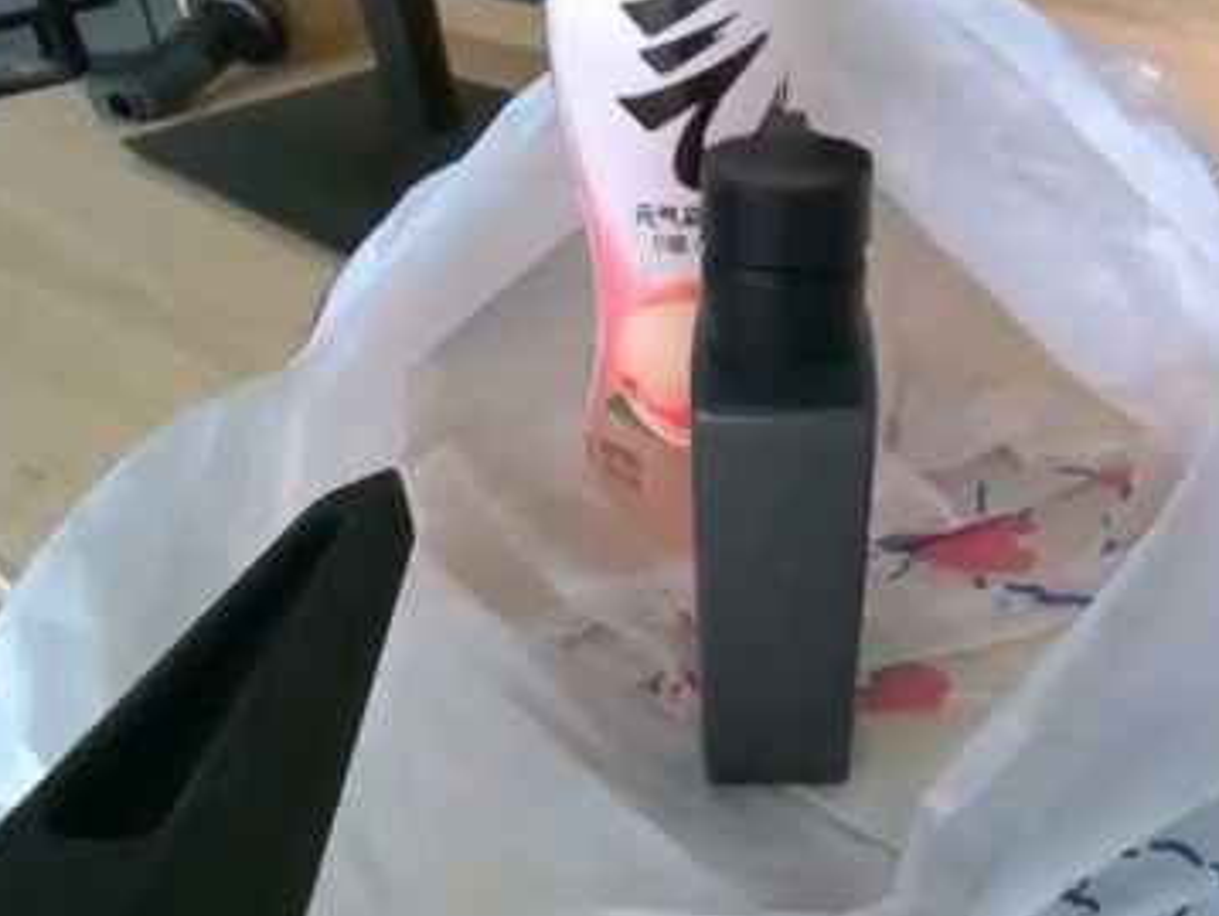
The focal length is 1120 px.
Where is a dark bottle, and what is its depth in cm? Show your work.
Location: (784, 427)
Opposite edges: (692, 449), (873, 449)
Size in pixels = 873 - 692 = 181 px
True size ≈ 3.2 cm
Depth = focal length · true size / size in pixels = 1120 · 3.2 / 181 = 19.8 cm
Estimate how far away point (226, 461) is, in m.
0.245
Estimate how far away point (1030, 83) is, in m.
0.294
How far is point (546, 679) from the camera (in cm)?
27.1
